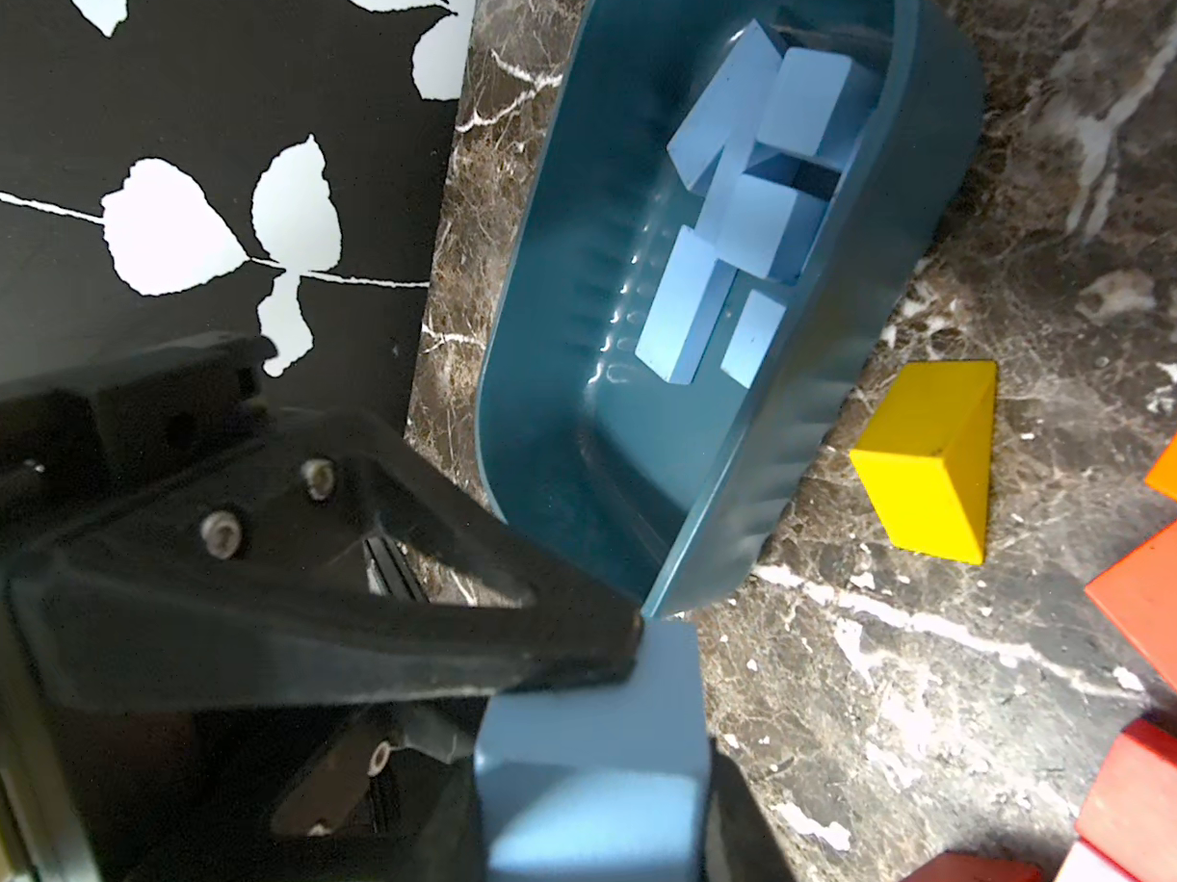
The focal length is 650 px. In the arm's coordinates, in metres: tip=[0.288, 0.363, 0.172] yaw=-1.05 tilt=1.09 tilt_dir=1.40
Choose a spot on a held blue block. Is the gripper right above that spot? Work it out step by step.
Held blue block: at (589, 794)
Where the gripper would land: (1045, 653)
Offset right in the image ≈ 0.011 m (measured in the arm's xy plane; from this camera angle, the point appears left of the landing spot)
Offset up in the image ≈ 0.004 m
Image right, in the arm's axes = (cos(yaw), sin(yaw)) = (cos(-1.05), sin(-1.05)) = (0.498, -0.867)
Image up, in the arm's axes = (-sin(yaw), cos(yaw)) = (0.867, 0.498)
Move = offset right × image right + offset up × image up = 0.011 × (0.498, -0.867) + 0.004 × (0.867, 0.498) = (0.009, -0.008) m
Goal = tip + move = (0.288, 0.363) + (0.009, -0.008) = (0.297, 0.355) m
Distance to move = √(0.009² + (-0.008)²) = 0.012 m
Lined up (within 0.02 m)? 0.012 < 0.02, so yes
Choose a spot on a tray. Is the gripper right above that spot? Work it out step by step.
Tray: at (797, 438)
Where the gripper would land: (1045, 653)
Offset right in the image ≈ -0.056 m
Offset up in the image ≈ 0.059 m
Image right, in the arm's axes = (cos(yaw), sin(yaw)) = (cos(-1.05), sin(-1.05)) = (0.498, -0.867)
Image up, in the arm's axes = (-sin(yaw), cos(yaw)) = (0.867, 0.498)
Move = offset right × image right + offset up × image up = -0.056 × (0.498, -0.867) + 0.059 × (0.867, 0.498) = (0.023, 0.078) m
Goal = tip + move = (0.288, 0.363) + (0.023, 0.078) = (0.311, 0.441) m
Distance to move = √(0.023² + 0.078²) = 0.081 m
Lined up (within 0.02 m)? 0.081 ≥ 0.02, so no
